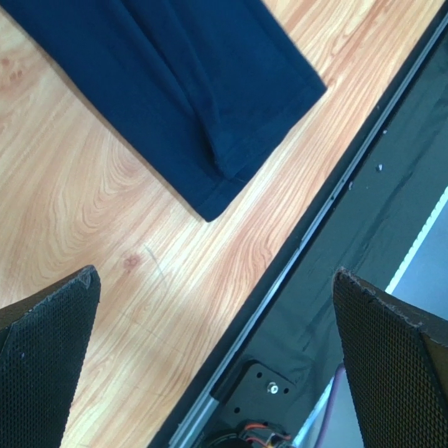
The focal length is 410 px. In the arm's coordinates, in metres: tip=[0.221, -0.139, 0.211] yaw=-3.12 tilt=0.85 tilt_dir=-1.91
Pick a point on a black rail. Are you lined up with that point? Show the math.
Black rail: at (336, 243)
Spot straight below the gripper: (125, 227)
Error right in the image ≈ 0.221 m
Error up in the image ≈ -0.024 m
Image right, in the arm's axes = (cos(yaw), sin(yaw)) = (cos(-3.12), sin(-3.12)) = (-1.000, -0.022)
Image up, in the arm's axes = (-sin(yaw), cos(yaw)) = (0.022, -1.000)
Move = error right × image right + error up × image up = 0.221 × (-1.000, -0.022) + (-0.024) × (0.022, -1.000) = (-0.222, 0.019) m
Target = tip + move = (0.221, -0.139) + (-0.222, 0.019) = (-0.001, -0.120) m
Length of the move = √((-0.222)² + 0.019²) = 0.223 m
Lined up (within 0.02 m)? 0.223 ≥ 0.02, so no
